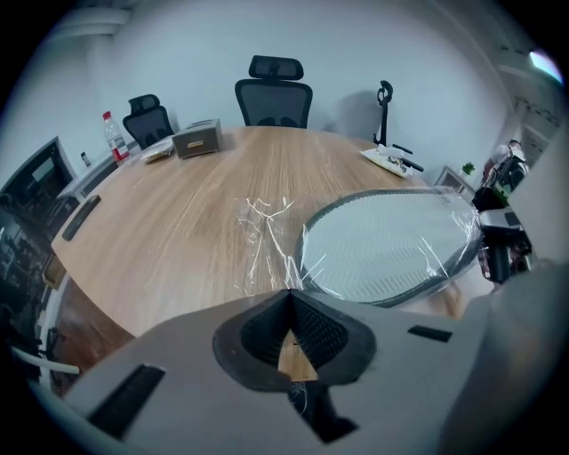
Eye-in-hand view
Relative to the camera, is the point at (199, 298) farther off than the sole at (383, 245)? True or false?
Answer: false
Relative to the camera, is the point at (206, 227) farther off than the point at (331, 200)? True or false?
Answer: false
Relative to the camera, is the point at (220, 218) farther off than the point at (216, 195)? True or false?
Answer: false
Relative to the camera, is the point at (302, 130) farther off than the point at (361, 206)? True or false?
Answer: true
